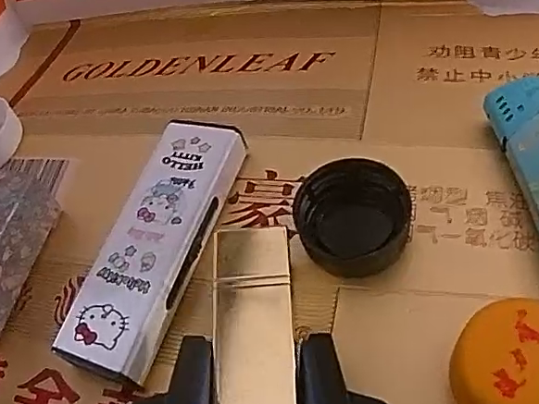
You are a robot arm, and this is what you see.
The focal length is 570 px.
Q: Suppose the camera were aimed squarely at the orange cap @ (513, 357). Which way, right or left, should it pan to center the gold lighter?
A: left
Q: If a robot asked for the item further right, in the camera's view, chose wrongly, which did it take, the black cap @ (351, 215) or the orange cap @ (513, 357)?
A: the black cap
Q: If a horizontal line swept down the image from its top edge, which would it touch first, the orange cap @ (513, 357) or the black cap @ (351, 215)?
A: the black cap
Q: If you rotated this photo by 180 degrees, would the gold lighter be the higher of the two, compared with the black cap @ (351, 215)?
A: yes
